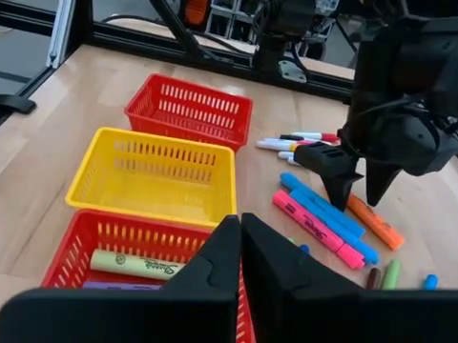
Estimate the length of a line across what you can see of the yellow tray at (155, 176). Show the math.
Real size ≈ 15.0 cm
Opposite edges: (80, 165), (235, 190)
Size in the image = sqrt((235 - 80)^2 + (190 - 165)^2) = 157 px
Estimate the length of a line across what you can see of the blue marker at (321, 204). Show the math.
Real size ≈ 11.8 cm
Opposite edges: (280, 174), (362, 234)
Size in the image = sqrt((362 - 280)^2 + (234 - 174)^2) = 102 px
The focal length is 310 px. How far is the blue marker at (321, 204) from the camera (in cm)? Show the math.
Distance = focal length * real size / size in the image = 310 * 11.8 / 102 = 35.9 cm
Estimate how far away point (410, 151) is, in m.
0.298
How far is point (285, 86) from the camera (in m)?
0.612
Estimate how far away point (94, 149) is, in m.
0.318
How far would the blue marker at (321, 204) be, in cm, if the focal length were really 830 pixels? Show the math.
Distance = focal length * real size / size in the image = 830 * 11.8 / 102 = 96.0 cm
